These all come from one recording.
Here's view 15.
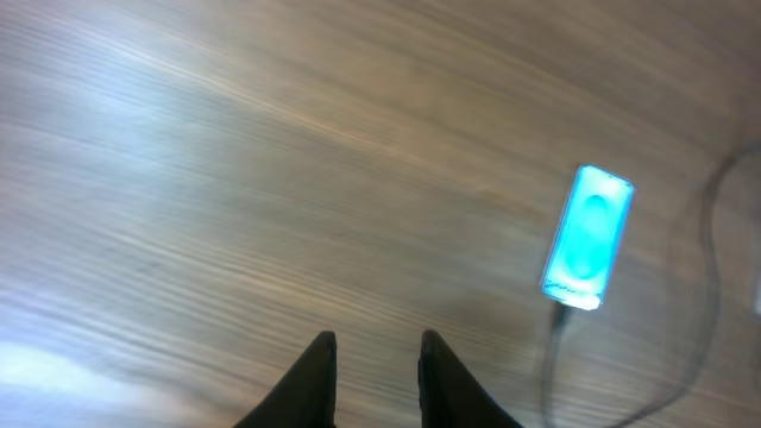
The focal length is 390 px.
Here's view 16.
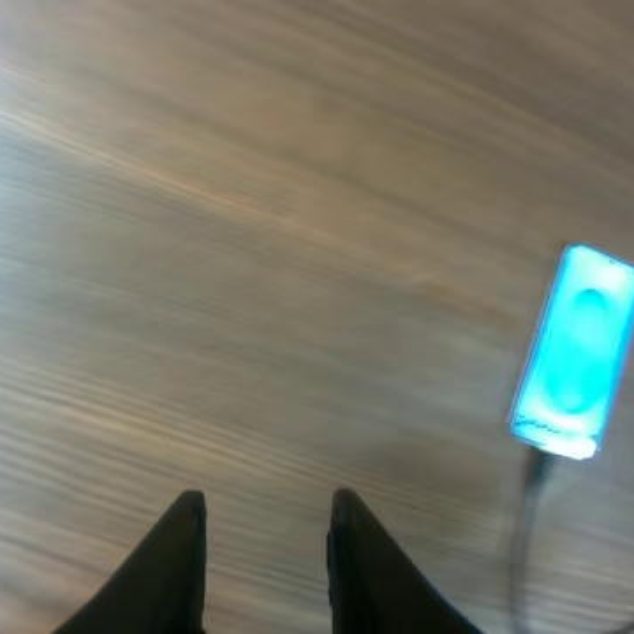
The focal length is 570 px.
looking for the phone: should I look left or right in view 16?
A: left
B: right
B
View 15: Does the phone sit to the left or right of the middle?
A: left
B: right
B
